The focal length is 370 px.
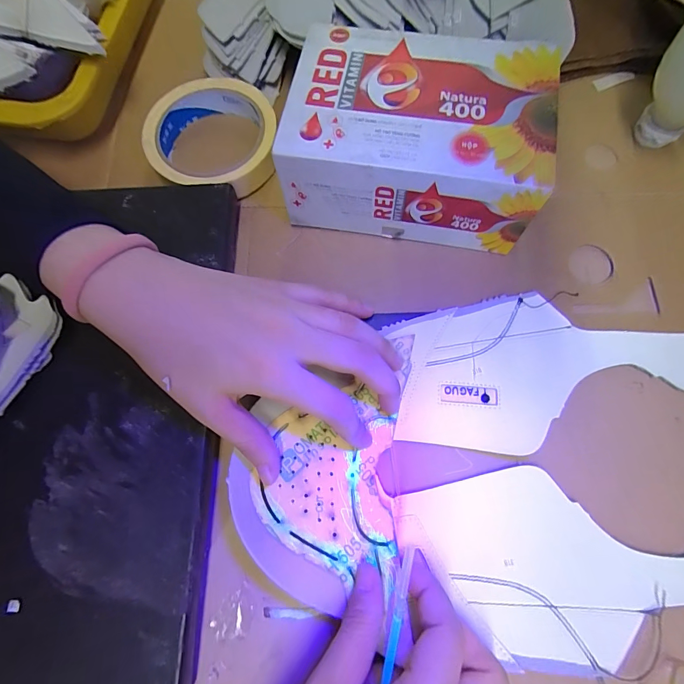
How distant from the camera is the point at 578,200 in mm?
269

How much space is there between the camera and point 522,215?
21.7 cm

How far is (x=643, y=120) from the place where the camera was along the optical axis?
0.892ft

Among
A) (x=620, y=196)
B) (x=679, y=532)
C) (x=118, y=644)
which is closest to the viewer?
(x=118, y=644)

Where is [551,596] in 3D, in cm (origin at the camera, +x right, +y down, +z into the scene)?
(11.5, 13.9, 20.0)

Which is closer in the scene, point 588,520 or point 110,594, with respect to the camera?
point 110,594

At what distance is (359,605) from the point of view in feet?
0.591

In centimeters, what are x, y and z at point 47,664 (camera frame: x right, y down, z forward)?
(-14.7, 16.1, 18.3)

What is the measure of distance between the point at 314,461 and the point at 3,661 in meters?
0.182

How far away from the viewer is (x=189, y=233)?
0.812ft

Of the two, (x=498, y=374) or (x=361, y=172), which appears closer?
(x=361, y=172)

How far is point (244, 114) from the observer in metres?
0.297

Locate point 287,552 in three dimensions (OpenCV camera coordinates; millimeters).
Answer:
(-30, 117, 204)

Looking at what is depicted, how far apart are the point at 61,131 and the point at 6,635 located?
33.4 centimetres

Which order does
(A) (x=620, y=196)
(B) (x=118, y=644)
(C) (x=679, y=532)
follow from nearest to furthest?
(B) (x=118, y=644) → (C) (x=679, y=532) → (A) (x=620, y=196)

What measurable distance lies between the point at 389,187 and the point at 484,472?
0.180 m

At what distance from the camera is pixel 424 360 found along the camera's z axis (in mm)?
238

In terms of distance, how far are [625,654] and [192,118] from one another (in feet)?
1.474

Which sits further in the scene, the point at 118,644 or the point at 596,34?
the point at 596,34

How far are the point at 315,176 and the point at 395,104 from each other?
0.063m

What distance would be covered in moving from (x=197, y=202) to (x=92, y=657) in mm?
267

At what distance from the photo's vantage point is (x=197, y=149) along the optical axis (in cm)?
30.7

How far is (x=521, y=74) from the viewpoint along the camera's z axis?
0.218 meters
